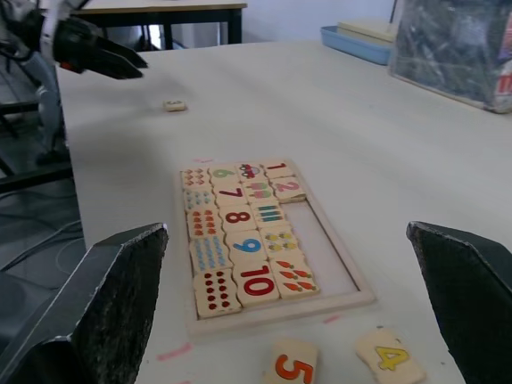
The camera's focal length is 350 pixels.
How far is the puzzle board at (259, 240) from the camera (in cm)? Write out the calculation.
True size ≈ 12.7 cm
Opposite edges: (179, 253), (332, 229)
Size in the image = sqrt((332 - 179)^2 + (253 - 229)^2) = 155 px
Depth = focal length * true size / size in the image = 350 * 12.7 / 155 = 28.7 cm
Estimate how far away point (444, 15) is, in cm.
53.5
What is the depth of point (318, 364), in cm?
20.1
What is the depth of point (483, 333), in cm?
6.8
